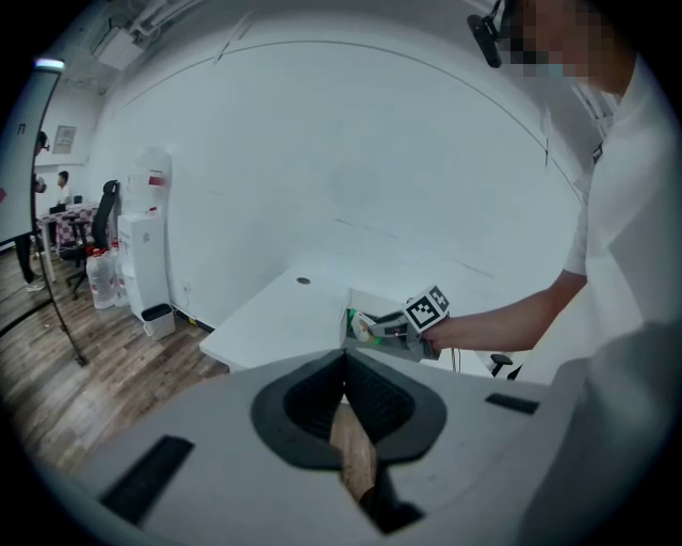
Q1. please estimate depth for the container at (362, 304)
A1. That's 52.4 centimetres.

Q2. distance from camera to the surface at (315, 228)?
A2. Roughly 75.0 centimetres.

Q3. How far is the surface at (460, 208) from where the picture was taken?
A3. 65.7 centimetres from the camera.

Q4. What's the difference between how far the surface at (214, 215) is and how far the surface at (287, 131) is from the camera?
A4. 13.1 centimetres more distance.

